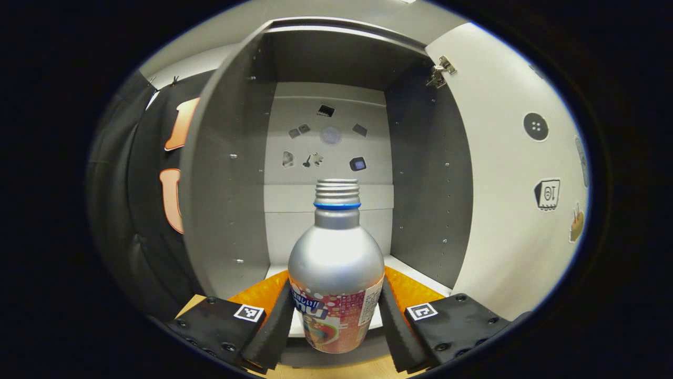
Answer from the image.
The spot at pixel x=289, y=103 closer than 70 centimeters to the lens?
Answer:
yes
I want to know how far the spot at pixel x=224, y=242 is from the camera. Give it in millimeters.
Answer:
167
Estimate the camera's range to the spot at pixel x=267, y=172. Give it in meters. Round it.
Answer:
0.40
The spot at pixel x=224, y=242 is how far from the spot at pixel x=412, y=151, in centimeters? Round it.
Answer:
42
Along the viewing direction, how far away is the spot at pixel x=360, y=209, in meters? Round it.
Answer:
0.43
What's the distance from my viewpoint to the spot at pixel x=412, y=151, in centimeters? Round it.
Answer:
36
